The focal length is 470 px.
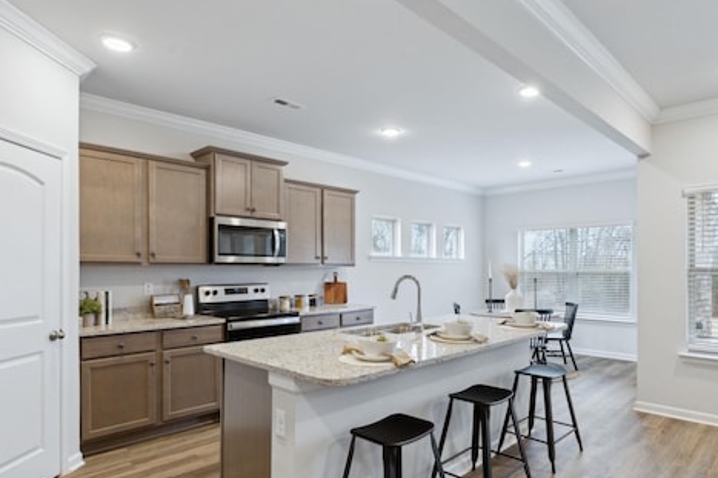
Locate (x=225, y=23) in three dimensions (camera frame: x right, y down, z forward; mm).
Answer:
(-749, -1213, 2813)

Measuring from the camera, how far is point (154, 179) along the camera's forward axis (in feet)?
13.2

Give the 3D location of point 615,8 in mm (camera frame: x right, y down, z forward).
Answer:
(1391, -1240, 2515)

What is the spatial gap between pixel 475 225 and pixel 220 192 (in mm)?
4918

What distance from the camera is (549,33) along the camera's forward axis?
2.57 m

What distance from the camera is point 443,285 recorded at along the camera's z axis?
7336 millimetres

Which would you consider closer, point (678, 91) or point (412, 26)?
point (412, 26)

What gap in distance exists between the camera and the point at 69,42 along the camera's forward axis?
3.06m

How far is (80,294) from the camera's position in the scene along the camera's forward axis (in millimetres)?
3855

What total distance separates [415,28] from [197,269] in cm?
297

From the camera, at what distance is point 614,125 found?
3360 mm

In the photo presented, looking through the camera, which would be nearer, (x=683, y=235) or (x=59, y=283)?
(x=59, y=283)

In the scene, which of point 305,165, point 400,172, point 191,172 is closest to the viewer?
point 191,172

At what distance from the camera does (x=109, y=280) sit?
4.02 m

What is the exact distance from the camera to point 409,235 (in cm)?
683

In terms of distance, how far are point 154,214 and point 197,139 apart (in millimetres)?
982

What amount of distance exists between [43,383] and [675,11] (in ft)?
13.7

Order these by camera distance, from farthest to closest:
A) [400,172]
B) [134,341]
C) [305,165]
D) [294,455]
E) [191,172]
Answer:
1. [400,172]
2. [305,165]
3. [191,172]
4. [134,341]
5. [294,455]

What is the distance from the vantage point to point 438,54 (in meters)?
3.08

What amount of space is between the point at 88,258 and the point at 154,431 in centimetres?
140

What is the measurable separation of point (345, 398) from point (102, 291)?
2.55m

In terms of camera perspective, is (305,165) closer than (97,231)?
No

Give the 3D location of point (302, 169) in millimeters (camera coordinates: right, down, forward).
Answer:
(-641, -784, 5533)
